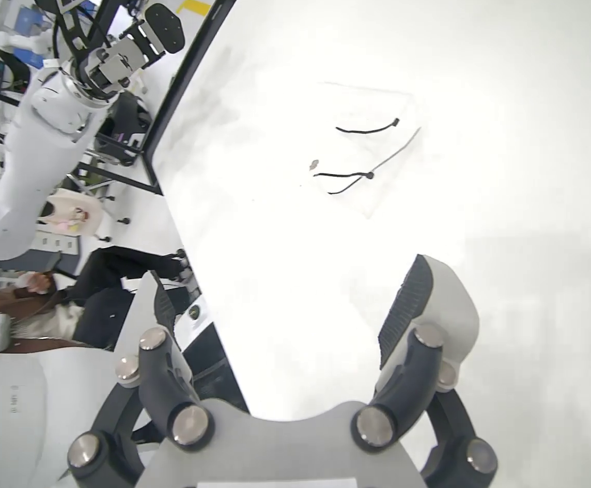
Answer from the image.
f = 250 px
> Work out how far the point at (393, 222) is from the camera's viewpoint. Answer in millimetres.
211 millimetres.
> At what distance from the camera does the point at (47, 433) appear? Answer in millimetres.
309 millimetres.
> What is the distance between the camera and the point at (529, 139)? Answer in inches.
6.3 inches.
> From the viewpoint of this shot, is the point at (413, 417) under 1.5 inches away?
No.
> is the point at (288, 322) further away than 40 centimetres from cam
No.
